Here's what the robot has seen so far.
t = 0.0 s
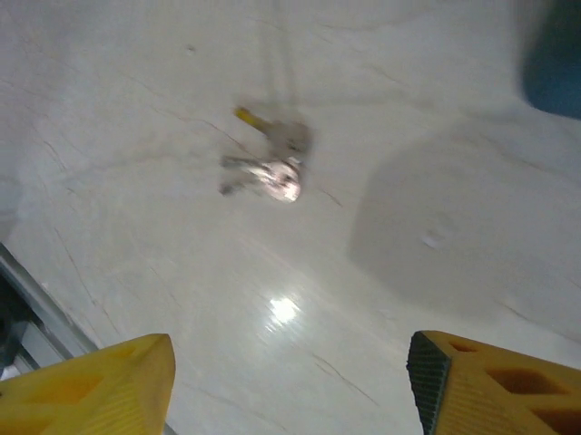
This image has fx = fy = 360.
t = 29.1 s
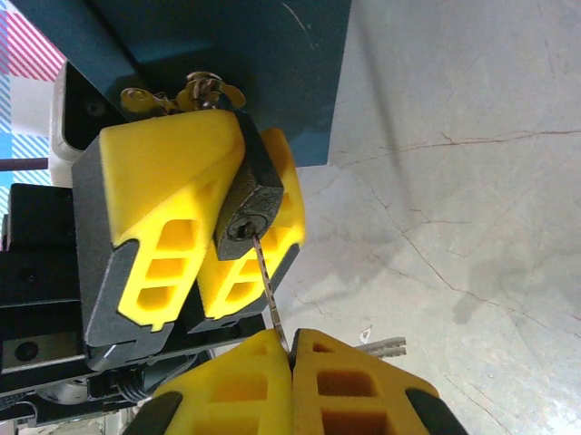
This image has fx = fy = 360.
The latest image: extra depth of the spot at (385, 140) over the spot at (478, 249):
4.0 cm
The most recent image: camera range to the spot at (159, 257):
9.7 cm
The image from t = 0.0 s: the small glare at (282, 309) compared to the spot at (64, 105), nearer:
The small glare at (282, 309)
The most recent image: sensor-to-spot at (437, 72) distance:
13.2 cm
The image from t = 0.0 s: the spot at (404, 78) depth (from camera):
13.1 cm
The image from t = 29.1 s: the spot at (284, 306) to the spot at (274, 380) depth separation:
17.2 cm
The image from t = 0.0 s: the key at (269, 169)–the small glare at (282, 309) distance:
6.2 cm
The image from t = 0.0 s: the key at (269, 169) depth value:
15.7 cm
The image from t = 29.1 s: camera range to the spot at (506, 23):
10.9 cm
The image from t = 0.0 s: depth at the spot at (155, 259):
18.9 cm
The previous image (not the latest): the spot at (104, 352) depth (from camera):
7.9 cm
